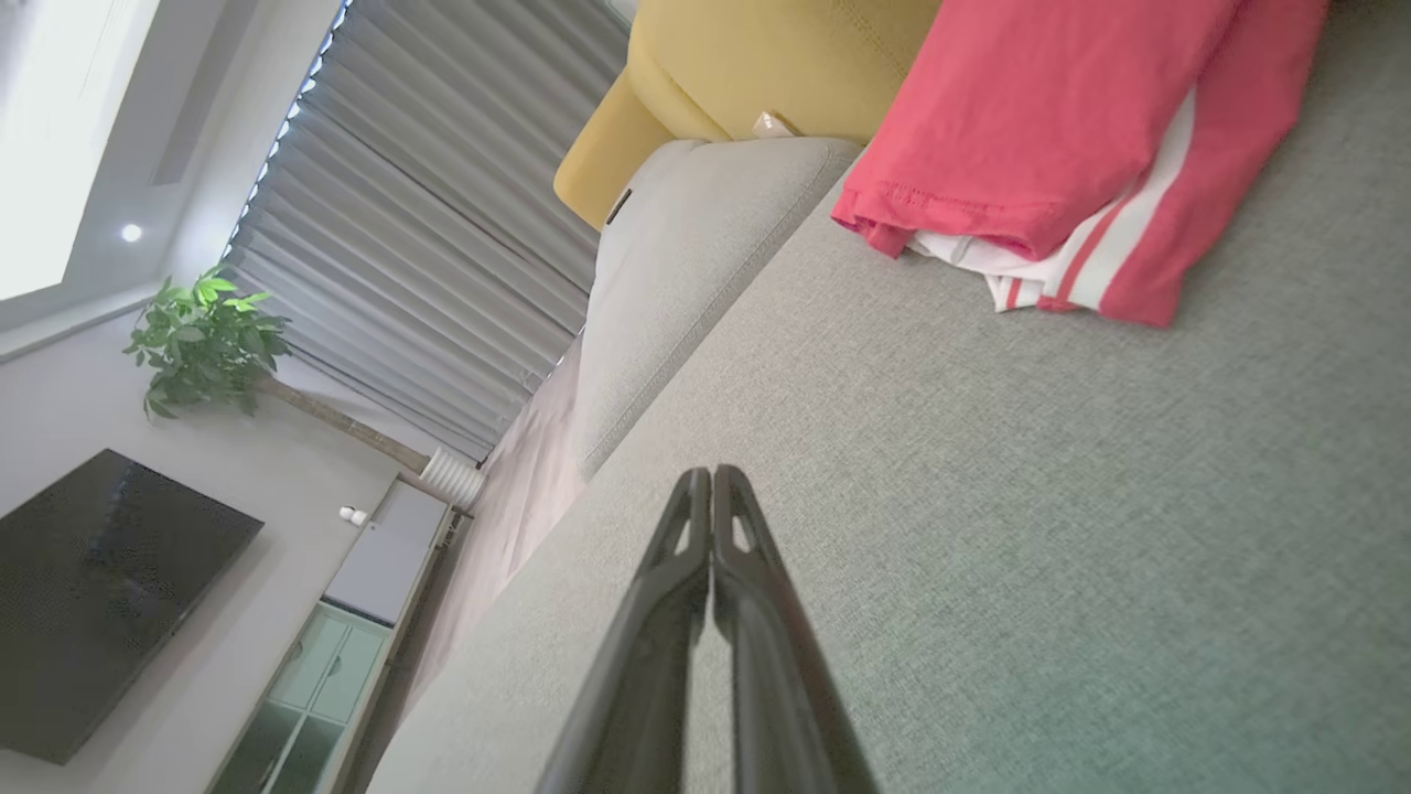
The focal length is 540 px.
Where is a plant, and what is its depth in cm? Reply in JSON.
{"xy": [204, 341], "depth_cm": 282.6}
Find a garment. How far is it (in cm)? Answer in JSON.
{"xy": [1057, 142], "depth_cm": 18.2}
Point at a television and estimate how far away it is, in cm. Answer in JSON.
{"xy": [100, 597], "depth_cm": 186.1}
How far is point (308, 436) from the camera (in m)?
3.25
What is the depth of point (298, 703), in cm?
188.8
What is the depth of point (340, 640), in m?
2.16
